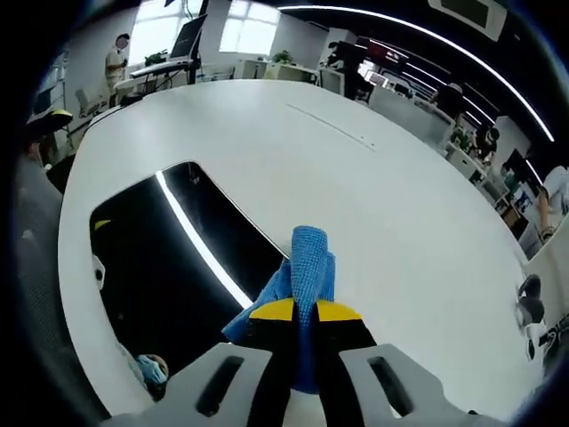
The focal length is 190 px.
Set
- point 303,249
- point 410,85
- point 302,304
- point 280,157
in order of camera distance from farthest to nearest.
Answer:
point 410,85
point 280,157
point 303,249
point 302,304

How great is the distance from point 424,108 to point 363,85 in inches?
32.68

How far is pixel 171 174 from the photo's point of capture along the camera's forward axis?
0.593 ft

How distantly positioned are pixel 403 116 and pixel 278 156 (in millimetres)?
1053

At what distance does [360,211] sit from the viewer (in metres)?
0.220

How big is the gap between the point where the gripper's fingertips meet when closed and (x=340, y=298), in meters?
0.031

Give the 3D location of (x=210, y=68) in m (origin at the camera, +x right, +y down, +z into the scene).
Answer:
(-2.069, -3.567, 3.168)

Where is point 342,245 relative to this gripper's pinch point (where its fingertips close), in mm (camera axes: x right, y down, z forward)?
(35, -26, 50)

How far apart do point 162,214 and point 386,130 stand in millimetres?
713

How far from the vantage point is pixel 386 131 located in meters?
0.572

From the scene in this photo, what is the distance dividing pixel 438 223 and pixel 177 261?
1.205 ft

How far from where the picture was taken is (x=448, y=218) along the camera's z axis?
281 millimetres

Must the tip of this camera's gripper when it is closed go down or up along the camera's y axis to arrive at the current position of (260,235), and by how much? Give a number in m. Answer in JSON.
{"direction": "up", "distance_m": 0.038}

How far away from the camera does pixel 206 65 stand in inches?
119.62

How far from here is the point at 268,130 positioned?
317 millimetres

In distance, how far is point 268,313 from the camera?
82 mm

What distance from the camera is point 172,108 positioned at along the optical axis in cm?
33.8

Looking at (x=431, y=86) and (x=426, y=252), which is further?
(x=431, y=86)

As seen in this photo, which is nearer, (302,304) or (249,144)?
(302,304)

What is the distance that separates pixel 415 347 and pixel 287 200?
0.203 m

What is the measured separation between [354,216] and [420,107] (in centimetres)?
164.1

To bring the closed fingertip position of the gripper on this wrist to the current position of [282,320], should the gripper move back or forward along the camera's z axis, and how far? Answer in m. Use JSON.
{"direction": "back", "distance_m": 0.052}

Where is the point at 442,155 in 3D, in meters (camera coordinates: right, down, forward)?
(1.390, -0.567, 1.298)

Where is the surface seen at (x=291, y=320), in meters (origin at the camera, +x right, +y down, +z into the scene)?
(-0.002, 0.048, 0.076)

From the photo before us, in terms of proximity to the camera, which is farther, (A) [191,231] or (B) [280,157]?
(B) [280,157]

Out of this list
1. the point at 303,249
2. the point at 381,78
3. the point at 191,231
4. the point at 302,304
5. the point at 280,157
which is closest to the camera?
the point at 302,304

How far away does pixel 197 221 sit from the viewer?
0.494 ft
